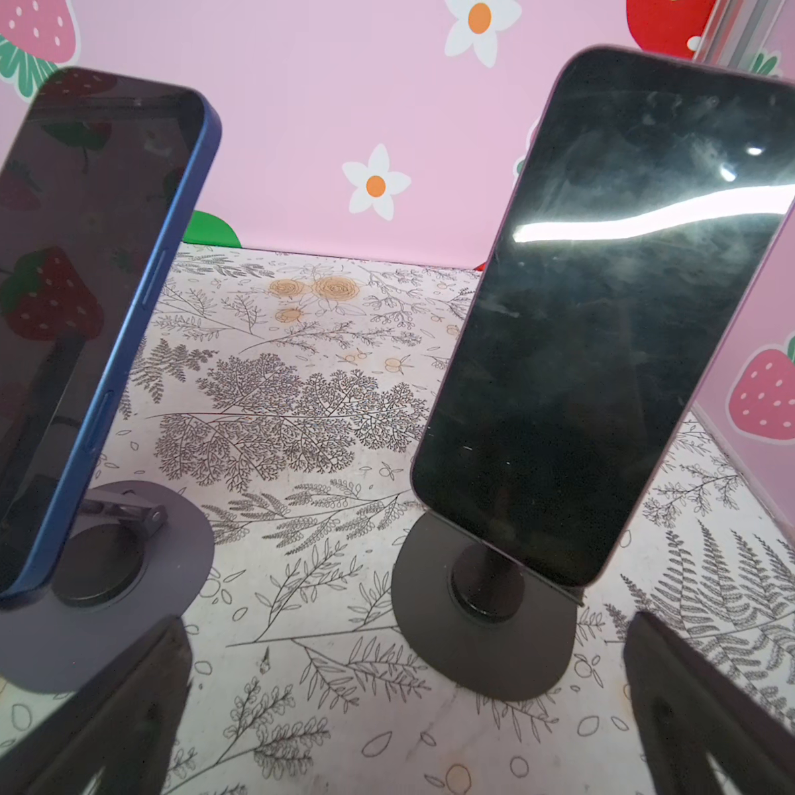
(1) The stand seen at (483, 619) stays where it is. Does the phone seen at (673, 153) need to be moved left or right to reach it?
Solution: left
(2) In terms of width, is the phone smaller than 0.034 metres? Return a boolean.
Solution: false
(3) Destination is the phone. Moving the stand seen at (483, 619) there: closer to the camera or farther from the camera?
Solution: closer
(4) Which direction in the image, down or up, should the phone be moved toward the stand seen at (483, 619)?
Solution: down
